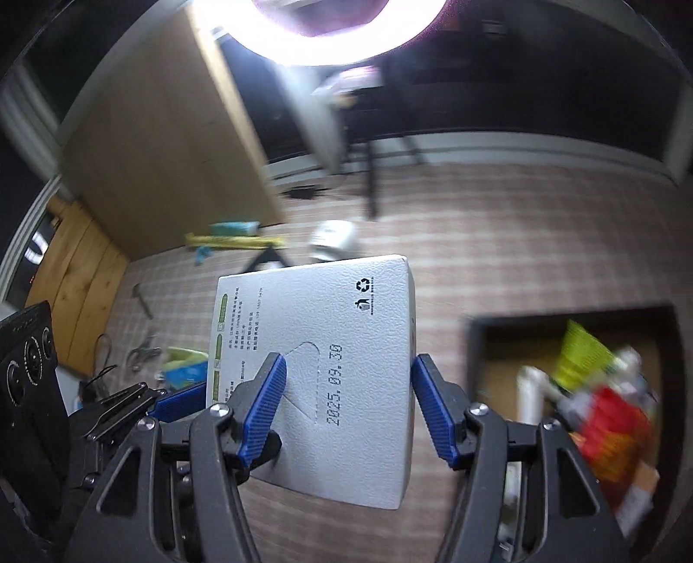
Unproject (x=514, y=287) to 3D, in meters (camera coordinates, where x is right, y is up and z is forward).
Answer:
(0.198, 0.002, 0.273)

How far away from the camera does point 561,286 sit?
0.824 feet

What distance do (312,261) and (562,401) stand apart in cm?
35.8

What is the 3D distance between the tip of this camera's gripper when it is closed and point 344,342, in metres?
0.013

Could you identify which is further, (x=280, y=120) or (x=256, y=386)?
(x=280, y=120)

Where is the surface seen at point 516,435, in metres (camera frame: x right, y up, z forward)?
(0.055, -0.048, 0.065)

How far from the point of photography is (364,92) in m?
0.262

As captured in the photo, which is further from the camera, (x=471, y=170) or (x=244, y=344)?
(x=471, y=170)

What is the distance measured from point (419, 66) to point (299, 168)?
30.3 cm

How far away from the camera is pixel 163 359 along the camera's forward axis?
1.250 ft

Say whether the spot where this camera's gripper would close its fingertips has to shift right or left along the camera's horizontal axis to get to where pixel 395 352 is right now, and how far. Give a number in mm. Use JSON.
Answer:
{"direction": "right", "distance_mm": 20}

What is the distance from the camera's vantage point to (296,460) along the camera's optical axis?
0.366 ft

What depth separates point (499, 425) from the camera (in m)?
0.066

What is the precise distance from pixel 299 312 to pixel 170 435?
0.087 metres

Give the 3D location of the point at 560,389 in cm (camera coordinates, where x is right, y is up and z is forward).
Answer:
(20.5, -9.6, 18.2)

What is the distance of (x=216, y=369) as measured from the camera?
0.145 m

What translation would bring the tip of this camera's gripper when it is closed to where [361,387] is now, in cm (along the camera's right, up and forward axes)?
(0.5, -0.8, -1.5)

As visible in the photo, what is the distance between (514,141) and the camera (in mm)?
364

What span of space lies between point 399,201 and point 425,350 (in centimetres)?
22.8

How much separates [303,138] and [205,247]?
0.287 metres

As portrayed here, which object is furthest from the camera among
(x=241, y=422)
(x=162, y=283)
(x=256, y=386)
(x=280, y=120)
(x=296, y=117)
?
(x=162, y=283)

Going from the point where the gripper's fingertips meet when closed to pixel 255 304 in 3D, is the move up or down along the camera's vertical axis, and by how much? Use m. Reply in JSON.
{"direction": "up", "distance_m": 0.028}

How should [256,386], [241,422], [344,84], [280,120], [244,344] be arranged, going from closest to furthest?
[241,422] < [256,386] < [244,344] < [344,84] < [280,120]

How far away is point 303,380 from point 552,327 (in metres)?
0.246

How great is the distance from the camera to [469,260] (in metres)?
0.307

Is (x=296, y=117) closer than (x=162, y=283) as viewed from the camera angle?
Yes

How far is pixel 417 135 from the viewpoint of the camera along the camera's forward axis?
0.421m
